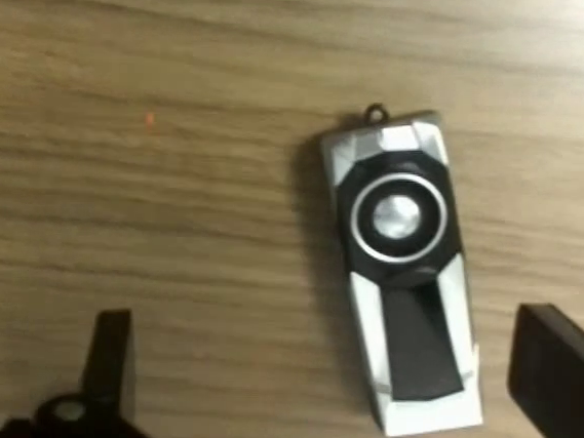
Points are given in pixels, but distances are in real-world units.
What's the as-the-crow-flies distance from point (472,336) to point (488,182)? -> About 43 millimeters, straight-line.
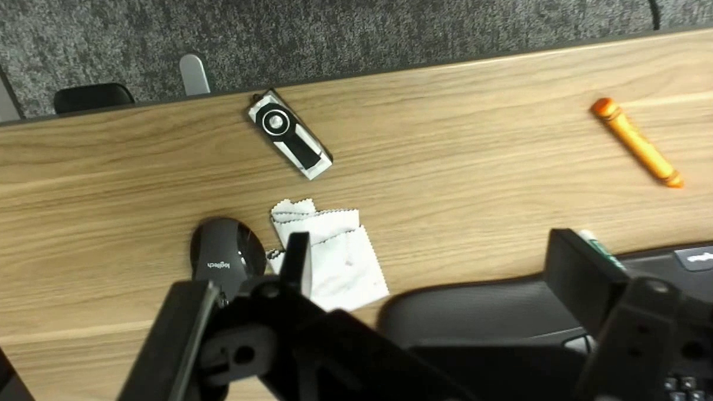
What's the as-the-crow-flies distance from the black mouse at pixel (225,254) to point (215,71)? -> About 825 millimeters, straight-line.
